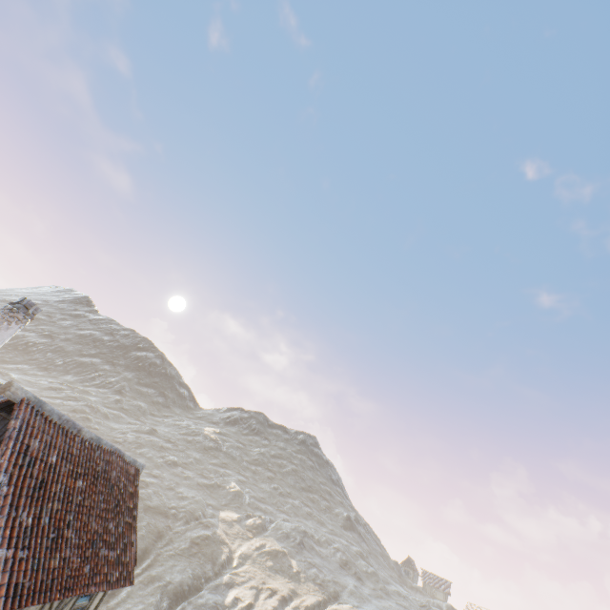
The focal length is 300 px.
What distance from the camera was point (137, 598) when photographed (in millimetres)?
27438

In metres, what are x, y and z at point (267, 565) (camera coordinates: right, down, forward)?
(-5.10, 35.28, 41.28)

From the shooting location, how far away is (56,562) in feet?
23.6

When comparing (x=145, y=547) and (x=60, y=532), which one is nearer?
(x=60, y=532)

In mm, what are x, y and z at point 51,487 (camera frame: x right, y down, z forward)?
(-6326, 4563, 7625)

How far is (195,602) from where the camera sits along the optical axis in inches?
1155

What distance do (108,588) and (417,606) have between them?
2729 inches

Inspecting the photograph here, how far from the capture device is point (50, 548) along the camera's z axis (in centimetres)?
716

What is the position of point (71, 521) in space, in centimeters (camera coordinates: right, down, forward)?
(-622, 579, 814)

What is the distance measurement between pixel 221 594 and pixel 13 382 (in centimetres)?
3803

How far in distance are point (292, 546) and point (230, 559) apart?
1399 centimetres

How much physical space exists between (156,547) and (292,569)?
19.6 m

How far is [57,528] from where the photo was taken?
7.57 meters

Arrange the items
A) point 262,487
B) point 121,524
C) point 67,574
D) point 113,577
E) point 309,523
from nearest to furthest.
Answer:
1. point 67,574
2. point 113,577
3. point 121,524
4. point 309,523
5. point 262,487

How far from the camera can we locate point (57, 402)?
2383 inches

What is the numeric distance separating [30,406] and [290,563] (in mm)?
50810

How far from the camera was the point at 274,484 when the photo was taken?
3009 inches

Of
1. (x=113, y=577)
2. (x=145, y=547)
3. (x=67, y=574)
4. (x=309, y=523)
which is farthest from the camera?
(x=309, y=523)

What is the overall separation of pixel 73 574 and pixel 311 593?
4429 cm

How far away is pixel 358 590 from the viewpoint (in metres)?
46.5

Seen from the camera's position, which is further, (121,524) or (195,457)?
(195,457)

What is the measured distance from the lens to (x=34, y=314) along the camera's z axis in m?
9.27

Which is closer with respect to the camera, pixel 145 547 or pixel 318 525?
pixel 145 547
